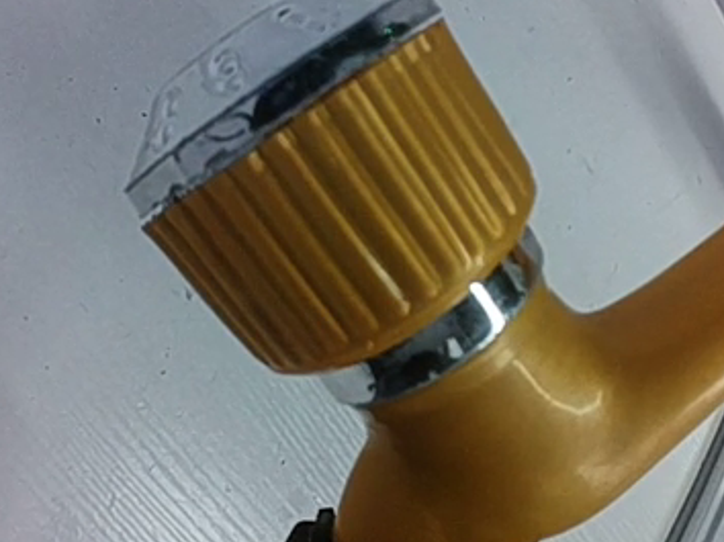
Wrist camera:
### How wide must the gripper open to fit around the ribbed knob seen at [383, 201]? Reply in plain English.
That'd be about 2.2 centimetres.

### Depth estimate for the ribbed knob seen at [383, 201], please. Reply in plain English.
The ribbed knob seen at [383, 201] sits about 6.0 centimetres away.

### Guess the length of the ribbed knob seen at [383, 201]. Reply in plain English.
About 3.3 centimetres.

